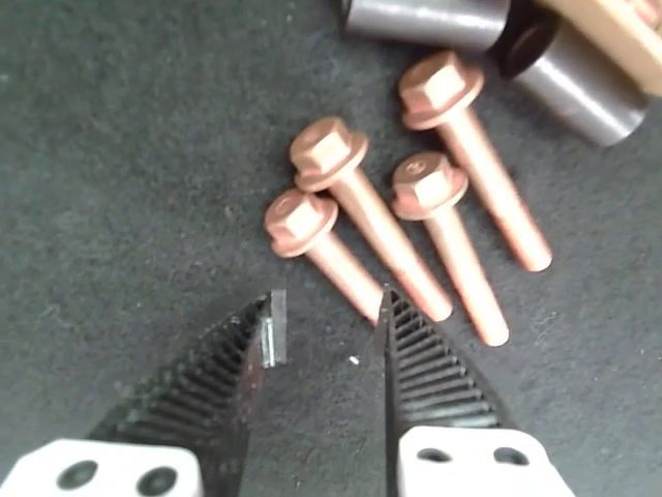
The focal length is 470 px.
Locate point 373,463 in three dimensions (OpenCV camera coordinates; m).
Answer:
(0.020, 0.085, 0.180)

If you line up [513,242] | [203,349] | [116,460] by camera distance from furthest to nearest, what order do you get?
[513,242]
[203,349]
[116,460]

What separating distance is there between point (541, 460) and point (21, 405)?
0.16 m

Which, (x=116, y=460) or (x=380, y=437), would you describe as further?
(x=380, y=437)

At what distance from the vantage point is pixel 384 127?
0.13m

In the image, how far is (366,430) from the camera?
0.17 metres

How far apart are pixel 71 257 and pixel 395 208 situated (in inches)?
3.88

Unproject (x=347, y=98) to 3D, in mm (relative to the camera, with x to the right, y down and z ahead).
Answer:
(7, -39, 128)

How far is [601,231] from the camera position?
0.15 meters

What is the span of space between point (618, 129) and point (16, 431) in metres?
0.21

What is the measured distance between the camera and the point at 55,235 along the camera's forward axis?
0.455 feet

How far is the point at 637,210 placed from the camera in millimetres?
147

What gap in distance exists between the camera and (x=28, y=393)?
160 mm

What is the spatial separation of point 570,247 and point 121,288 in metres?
0.14

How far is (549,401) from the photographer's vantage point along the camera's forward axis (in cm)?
17.5

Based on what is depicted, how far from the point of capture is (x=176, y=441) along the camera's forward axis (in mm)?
79

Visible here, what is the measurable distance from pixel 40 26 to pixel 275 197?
73mm

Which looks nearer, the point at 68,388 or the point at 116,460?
the point at 116,460

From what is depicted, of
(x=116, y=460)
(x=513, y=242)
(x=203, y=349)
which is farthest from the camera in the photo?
(x=513, y=242)

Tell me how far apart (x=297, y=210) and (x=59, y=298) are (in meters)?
0.08

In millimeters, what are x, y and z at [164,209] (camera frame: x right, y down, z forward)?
(-46, -9, 137)

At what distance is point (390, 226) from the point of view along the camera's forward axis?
143 millimetres
